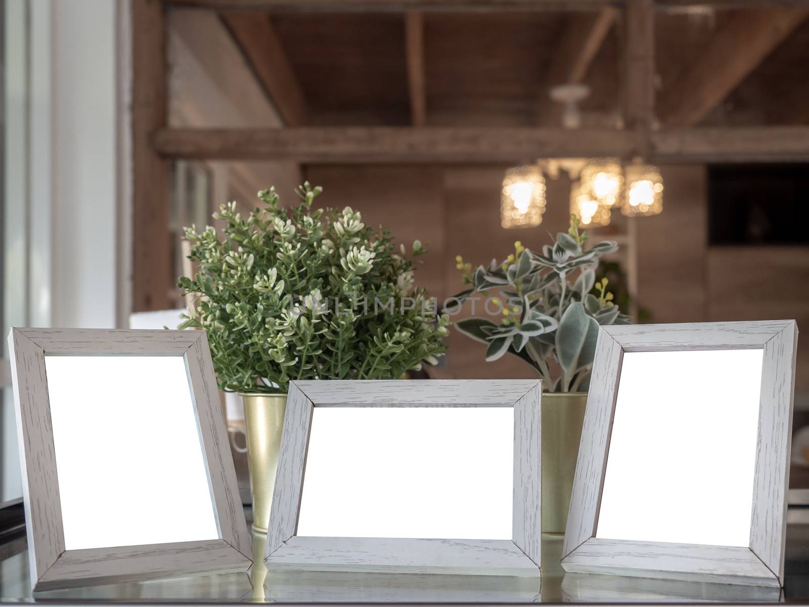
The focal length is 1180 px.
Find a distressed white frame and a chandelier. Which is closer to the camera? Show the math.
Distressed white frame: pixel (398, 547), depth ≈ 86.2 cm
Chandelier: pixel (584, 190), depth ≈ 276.3 cm
Depths: 86.2 < 276.3
Closer to the camera: distressed white frame
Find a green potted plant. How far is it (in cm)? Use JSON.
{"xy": [303, 311], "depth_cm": 91.2}
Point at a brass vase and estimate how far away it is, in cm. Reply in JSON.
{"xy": [560, 455], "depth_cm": 93.2}
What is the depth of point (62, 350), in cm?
88.0
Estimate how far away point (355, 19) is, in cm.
217.0
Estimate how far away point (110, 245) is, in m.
1.828
